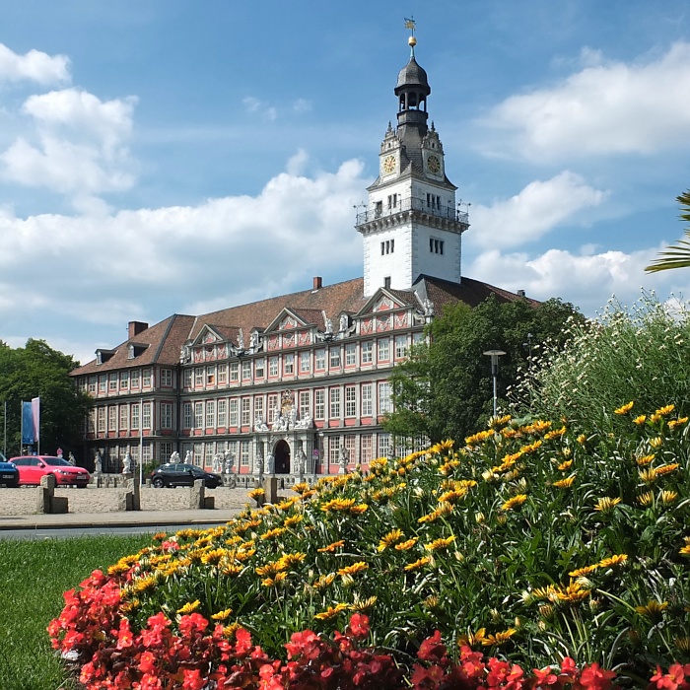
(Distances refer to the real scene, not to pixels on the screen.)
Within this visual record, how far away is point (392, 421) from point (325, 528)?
44005mm

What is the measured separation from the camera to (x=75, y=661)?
638cm

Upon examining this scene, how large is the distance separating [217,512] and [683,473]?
892 inches

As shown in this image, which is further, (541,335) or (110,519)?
(541,335)

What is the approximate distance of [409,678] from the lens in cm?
481

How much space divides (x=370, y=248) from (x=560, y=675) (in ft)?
217

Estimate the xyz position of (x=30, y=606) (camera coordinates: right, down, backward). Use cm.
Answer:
(-294, 244, -879)

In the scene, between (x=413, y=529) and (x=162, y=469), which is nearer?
(x=413, y=529)

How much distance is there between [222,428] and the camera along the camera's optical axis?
79875 mm

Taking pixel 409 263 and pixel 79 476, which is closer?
pixel 79 476

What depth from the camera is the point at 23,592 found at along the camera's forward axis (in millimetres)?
9734

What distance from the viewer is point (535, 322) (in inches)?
1774

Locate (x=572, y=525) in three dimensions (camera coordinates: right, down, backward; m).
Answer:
(1.29, 1.03, -5.34)

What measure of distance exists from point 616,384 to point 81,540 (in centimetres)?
938

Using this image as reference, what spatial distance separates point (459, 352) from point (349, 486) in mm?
37937

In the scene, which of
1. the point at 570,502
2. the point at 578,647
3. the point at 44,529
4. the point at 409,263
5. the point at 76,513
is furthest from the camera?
the point at 409,263

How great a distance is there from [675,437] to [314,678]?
11.1 feet

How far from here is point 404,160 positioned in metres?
67.1

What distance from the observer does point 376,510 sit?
6699 mm

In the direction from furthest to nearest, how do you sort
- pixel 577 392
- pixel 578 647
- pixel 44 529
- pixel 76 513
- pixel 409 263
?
1. pixel 409 263
2. pixel 76 513
3. pixel 44 529
4. pixel 577 392
5. pixel 578 647

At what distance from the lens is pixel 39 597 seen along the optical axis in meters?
9.34

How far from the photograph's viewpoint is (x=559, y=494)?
5.67 m

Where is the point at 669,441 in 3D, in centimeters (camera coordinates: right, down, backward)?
(218, 65, -632)
